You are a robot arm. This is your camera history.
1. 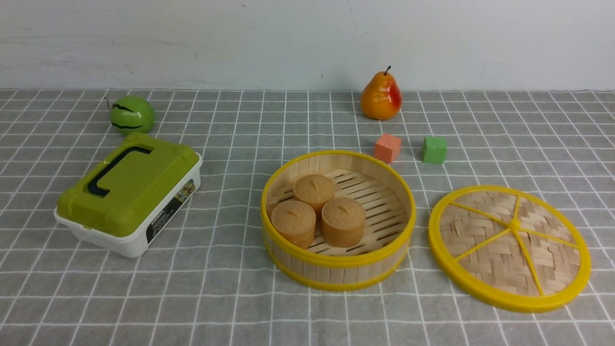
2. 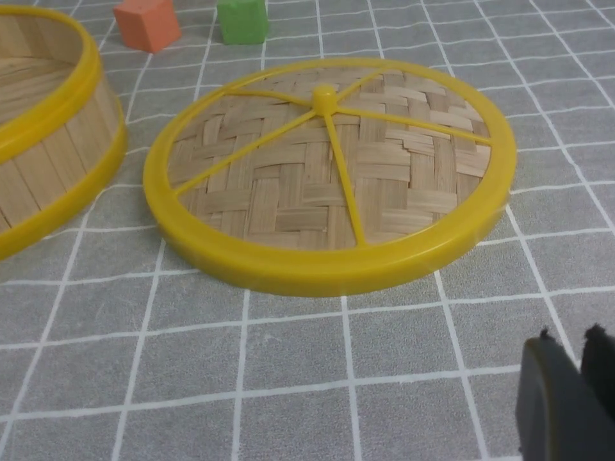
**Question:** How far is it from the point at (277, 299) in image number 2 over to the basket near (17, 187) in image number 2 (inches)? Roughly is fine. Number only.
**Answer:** 6

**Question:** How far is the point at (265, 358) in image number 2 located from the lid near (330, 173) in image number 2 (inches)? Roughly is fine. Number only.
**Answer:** 4

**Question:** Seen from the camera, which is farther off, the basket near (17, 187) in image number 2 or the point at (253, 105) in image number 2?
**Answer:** point at (253, 105) in image number 2

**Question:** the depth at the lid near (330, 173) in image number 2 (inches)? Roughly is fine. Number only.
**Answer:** 12

